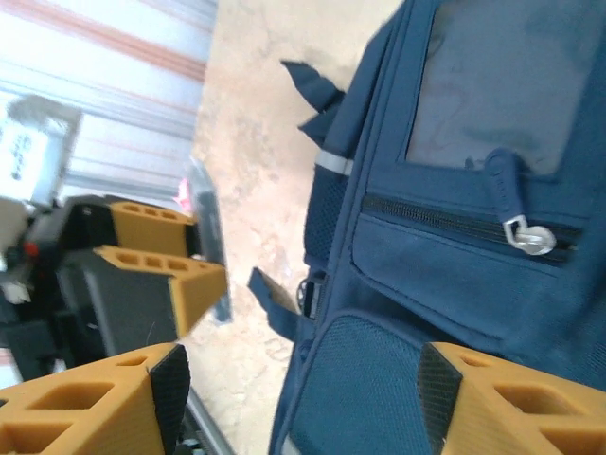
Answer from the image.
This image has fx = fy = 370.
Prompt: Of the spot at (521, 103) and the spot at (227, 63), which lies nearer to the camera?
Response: Pretty sure it's the spot at (521, 103).

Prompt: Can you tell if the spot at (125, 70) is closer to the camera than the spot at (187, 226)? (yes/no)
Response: No.

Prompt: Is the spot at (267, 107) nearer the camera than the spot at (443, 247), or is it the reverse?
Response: the spot at (443, 247)

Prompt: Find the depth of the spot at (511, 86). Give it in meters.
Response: Looks like 0.149 m.

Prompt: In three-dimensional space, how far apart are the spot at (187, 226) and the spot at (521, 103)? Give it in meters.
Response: They're about 0.199 m apart.

